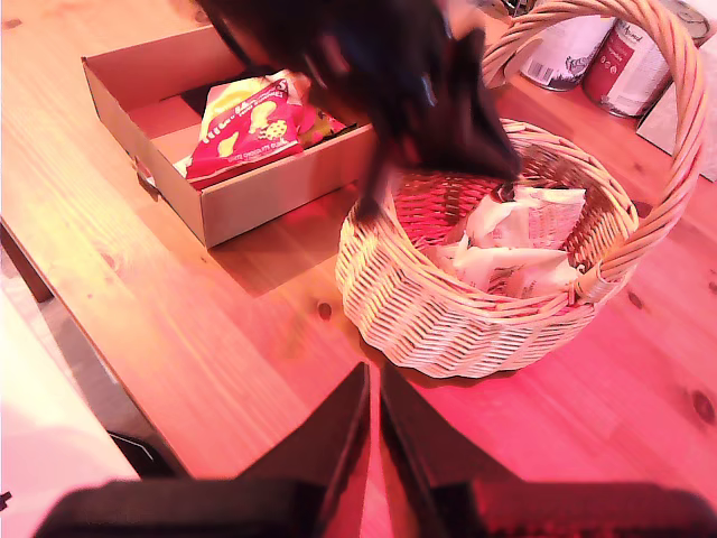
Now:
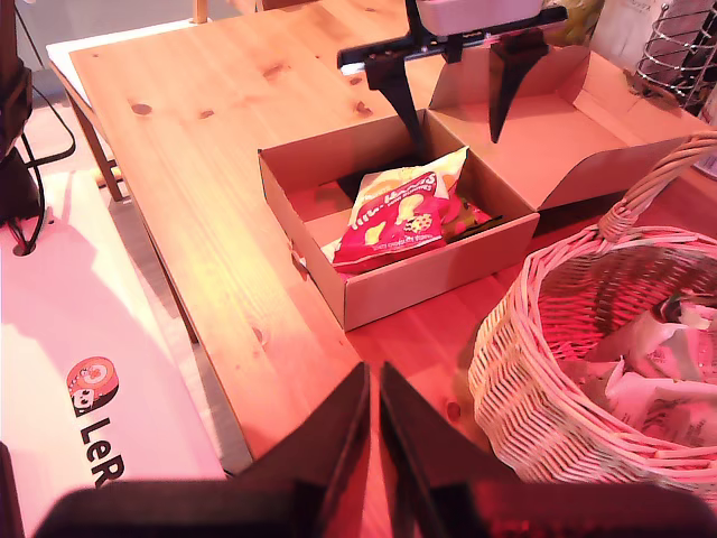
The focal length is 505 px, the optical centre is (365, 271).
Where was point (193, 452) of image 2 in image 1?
[49, 385]
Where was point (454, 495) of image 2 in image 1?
on the gripper
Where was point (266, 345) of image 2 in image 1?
[119, 271]
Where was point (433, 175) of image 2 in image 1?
[283, 82]
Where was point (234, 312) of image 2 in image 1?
[77, 240]
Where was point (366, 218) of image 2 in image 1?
[218, 130]
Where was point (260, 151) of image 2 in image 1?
[84, 60]
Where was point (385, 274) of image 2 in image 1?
[243, 181]
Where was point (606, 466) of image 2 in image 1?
[458, 327]
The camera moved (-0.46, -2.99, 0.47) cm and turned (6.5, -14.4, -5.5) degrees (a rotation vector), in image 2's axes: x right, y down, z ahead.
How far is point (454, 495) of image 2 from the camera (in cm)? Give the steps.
Same point in image 1: it moves with the camera, so can't triangulate
Depth ≈ 6.1 cm
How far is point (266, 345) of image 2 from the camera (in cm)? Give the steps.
Same point in image 1: (119, 271)
Lens distortion: small
Without the rotation = (119, 271) rotated by (-6.5, 14.4, 5.5) degrees = (259, 310)
Disparity in y = 310 − 345 = -35 px
Pixels from centre = 310 − 271 = 39 px
Depth = (focal length × move down − pixels from centre × move ahead) / disparity = (505 × (-2.99) − 39 × 0.47) / (-35) = (-1509.95 − 18.33) / (-35) = -1528.28 / (-35) = 43.7 cm
